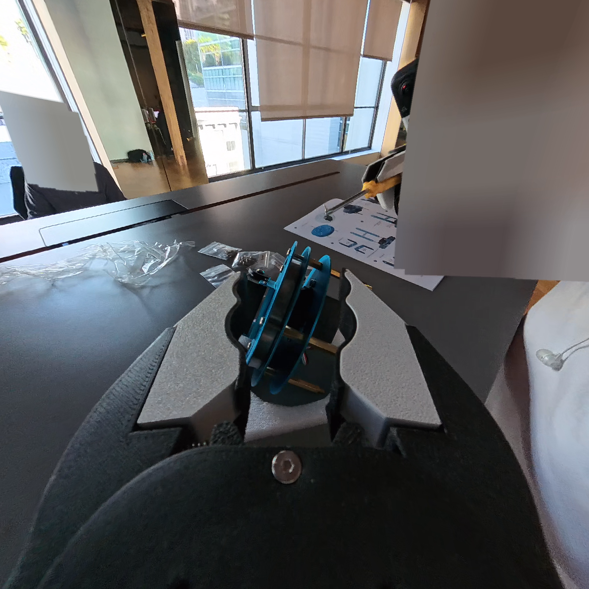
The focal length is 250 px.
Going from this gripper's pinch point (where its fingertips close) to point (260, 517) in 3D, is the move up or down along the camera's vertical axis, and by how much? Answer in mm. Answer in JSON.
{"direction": "down", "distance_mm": 54}

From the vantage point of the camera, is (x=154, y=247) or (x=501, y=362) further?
(x=154, y=247)

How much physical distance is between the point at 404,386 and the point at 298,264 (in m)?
0.107

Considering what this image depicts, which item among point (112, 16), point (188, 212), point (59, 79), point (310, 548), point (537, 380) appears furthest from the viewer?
point (59, 79)

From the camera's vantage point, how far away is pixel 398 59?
487.1 cm

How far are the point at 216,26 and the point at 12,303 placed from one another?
3.988 metres

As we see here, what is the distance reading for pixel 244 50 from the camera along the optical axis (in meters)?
3.214

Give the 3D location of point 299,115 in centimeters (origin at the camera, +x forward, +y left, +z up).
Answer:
(408.4, -7.9, 295.8)

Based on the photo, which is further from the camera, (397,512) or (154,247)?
(154,247)

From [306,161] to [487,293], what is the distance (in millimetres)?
5189

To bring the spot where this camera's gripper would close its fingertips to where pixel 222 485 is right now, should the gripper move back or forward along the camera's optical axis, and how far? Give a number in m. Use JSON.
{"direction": "back", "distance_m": 0.105}

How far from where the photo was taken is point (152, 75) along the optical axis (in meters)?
2.334

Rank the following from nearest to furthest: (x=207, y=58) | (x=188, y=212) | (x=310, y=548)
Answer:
(x=310, y=548), (x=188, y=212), (x=207, y=58)

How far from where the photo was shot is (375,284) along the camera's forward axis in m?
0.345

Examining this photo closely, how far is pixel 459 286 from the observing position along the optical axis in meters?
0.345

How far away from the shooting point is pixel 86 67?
2.106m

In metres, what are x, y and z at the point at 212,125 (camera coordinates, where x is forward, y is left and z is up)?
(3.453, 1.142, 2.364)

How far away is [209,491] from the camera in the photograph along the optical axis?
0.154 ft

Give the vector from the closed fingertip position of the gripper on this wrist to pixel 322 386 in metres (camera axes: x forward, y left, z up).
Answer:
(0.068, -0.026, -0.096)

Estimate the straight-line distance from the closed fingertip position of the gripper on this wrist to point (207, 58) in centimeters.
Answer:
422.5

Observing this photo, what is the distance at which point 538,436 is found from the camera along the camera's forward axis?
18.4cm

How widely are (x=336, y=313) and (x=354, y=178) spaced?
0.727 m

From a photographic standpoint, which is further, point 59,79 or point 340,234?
point 59,79

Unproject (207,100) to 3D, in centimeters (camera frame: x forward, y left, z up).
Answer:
(326.0, 115.1, 255.6)

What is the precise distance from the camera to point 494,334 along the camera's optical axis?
0.276 metres

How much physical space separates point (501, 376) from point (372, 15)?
20.442 feet

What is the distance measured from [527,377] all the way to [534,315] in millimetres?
62
